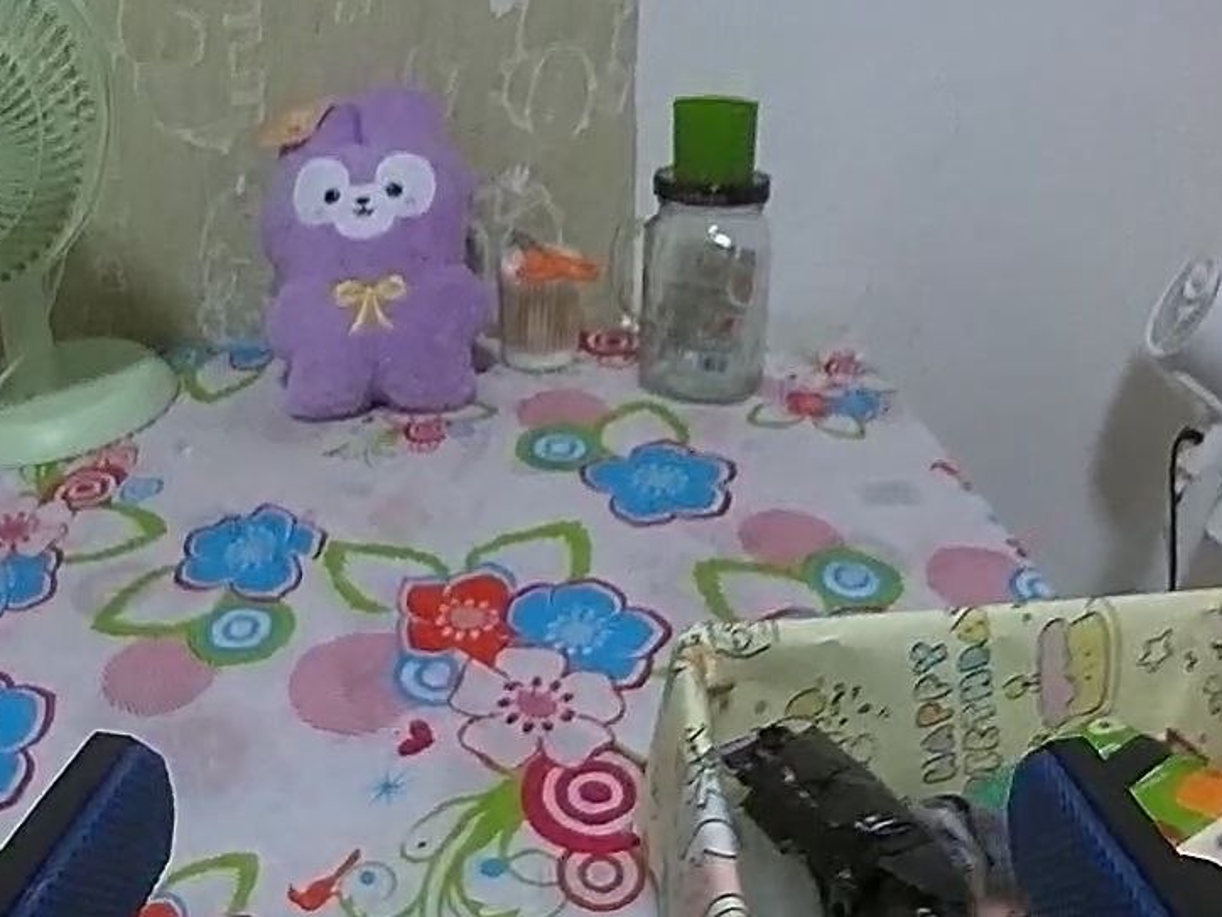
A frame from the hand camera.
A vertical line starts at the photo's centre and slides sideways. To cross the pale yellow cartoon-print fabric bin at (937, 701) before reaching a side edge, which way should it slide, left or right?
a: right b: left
a
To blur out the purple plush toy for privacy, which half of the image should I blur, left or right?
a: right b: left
b
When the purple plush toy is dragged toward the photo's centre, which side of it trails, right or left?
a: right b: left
b
